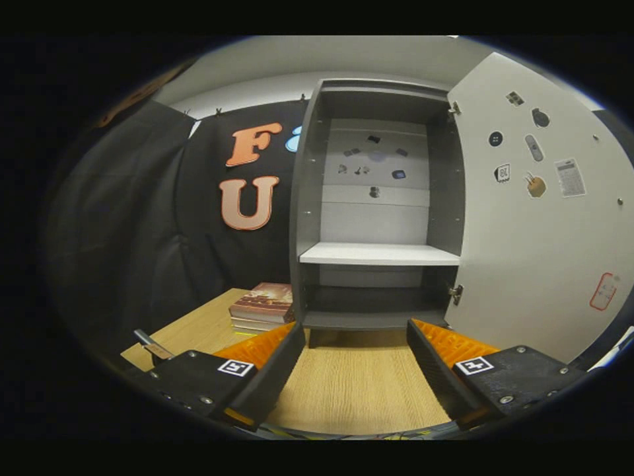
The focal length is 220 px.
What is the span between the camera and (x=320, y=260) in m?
0.498

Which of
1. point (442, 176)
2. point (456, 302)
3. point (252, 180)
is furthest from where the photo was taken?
point (252, 180)

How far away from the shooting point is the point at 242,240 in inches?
40.46

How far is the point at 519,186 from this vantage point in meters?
0.199

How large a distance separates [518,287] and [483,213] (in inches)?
7.46

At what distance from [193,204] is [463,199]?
4.085ft

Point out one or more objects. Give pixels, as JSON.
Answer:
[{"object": "cabinet door", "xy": [545, 231]}]

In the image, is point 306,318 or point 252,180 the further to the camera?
point 252,180

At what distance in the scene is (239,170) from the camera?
3.307 feet

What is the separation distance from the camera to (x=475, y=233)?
349 mm

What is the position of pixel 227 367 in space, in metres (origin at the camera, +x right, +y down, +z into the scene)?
(-0.046, 0.068, 0.076)

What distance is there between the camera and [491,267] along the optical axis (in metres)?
0.285

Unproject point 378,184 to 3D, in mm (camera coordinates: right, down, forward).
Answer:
(218, -221, 716)

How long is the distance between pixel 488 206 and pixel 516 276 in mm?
168

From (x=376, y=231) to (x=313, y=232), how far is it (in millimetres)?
244

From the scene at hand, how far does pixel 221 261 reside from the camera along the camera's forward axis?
1058mm

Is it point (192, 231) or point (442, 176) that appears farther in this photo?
point (192, 231)

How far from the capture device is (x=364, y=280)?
0.820 meters
